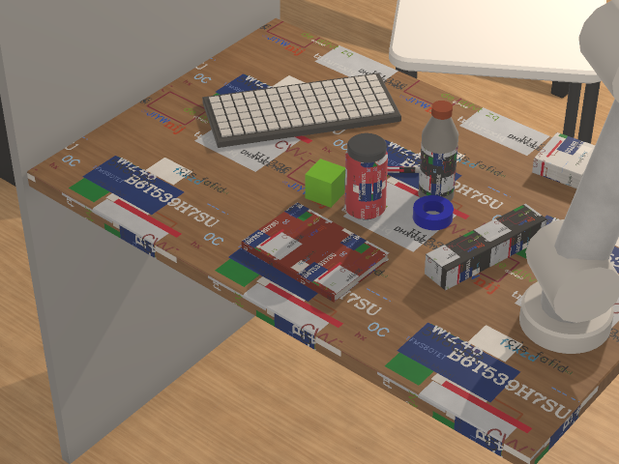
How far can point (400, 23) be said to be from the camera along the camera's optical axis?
2902 mm

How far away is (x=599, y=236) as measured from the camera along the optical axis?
5.780ft

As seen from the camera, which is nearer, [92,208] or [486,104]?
[92,208]

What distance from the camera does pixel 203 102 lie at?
2295 millimetres

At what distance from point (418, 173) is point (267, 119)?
10.41 inches

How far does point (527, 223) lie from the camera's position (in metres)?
2.006

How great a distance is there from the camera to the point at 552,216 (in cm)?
207.9

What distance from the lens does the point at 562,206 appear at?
6.879 ft

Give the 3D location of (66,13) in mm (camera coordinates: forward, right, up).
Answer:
(2091, -362, 326)

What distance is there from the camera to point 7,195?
10.518ft

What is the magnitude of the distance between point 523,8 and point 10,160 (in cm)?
119.2

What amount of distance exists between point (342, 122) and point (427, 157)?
235 mm

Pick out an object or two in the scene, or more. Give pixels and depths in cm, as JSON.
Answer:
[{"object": "jar", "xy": [366, 176], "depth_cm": 201.4}, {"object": "box", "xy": [563, 159], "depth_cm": 213.8}]

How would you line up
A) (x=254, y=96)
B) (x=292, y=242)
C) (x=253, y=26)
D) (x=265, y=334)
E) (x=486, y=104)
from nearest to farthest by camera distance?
(x=292, y=242)
(x=254, y=96)
(x=253, y=26)
(x=265, y=334)
(x=486, y=104)

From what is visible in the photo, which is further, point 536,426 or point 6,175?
point 6,175

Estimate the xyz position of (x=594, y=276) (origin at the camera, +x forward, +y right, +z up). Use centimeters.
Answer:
(178.2, 36.1, -5.7)

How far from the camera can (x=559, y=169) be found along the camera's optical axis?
2127 millimetres

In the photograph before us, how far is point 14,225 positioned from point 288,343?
28.39 inches
